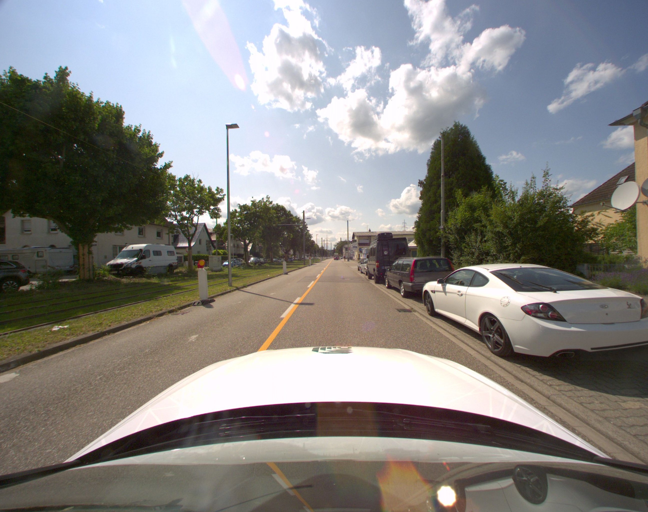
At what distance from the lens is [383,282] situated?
45.2 ft

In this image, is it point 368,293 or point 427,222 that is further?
point 427,222

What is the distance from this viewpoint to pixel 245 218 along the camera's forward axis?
38615mm

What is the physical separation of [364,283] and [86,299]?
481 inches

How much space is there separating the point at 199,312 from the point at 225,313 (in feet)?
2.71

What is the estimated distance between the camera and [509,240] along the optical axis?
12404mm

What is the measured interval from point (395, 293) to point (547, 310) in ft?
22.5

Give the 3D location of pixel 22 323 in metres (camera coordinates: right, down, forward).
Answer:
(-7.32, 1.62, 5.80)

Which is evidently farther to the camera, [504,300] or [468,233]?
[468,233]

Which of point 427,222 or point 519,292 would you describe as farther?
point 427,222

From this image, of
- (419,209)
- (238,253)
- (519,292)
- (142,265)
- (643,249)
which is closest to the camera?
(519,292)

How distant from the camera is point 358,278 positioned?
54.5ft

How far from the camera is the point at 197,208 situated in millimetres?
25554

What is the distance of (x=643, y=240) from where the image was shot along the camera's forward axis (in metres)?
9.01

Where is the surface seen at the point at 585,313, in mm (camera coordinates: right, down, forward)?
(3136, 708, 2953)

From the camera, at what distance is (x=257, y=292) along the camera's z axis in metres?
10.4

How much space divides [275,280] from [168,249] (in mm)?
12260

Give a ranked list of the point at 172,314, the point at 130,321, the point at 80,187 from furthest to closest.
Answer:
the point at 80,187 > the point at 172,314 > the point at 130,321

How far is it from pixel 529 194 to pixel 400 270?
27.1ft

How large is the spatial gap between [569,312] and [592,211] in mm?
12612

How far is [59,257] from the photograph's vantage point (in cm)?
2391

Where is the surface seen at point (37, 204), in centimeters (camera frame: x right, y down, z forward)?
(-1443, -243, 1202)

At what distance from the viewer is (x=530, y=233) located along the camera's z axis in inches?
457
